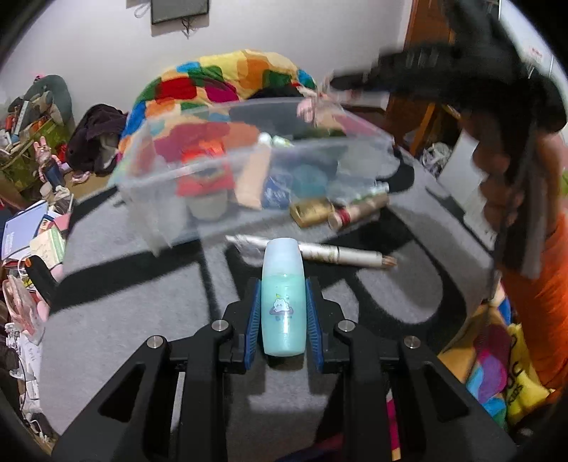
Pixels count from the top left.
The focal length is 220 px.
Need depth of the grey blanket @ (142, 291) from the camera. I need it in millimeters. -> 141 mm
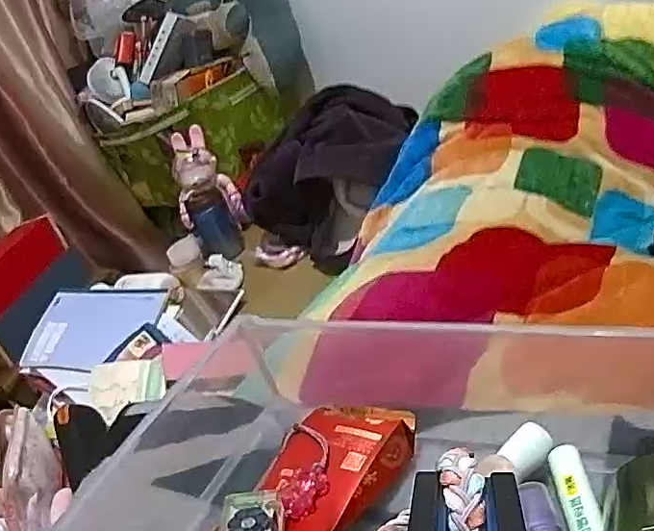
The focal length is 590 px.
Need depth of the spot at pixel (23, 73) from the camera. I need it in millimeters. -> 1684 mm
